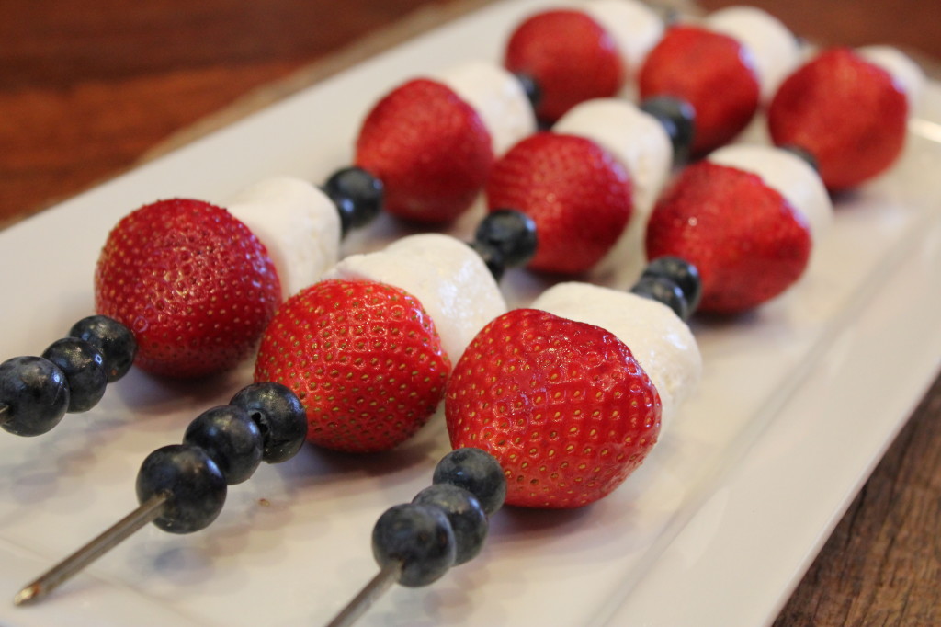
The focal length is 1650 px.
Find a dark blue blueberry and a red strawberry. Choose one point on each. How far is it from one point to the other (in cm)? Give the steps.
Dark blue blueberry: pixel (183, 486), depth ~ 25.8 cm
Red strawberry: pixel (552, 406), depth ~ 27.5 cm
Gap in the image plane ~ 6.0 cm
Depth gap = 27.5 - 25.8 = 1.7 cm
Distance = sqrt(gap in the image plane**2 + depth gap**2) = sqrt(6.0**2 + 1.7**2) = 6.2 cm
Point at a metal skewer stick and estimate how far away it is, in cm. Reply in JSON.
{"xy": [92, 551], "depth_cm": 24.7}
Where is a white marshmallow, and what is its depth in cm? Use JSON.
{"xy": [434, 282], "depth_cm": 30.7}
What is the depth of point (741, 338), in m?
0.350
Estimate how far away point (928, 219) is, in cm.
40.0
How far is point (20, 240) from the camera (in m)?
0.331
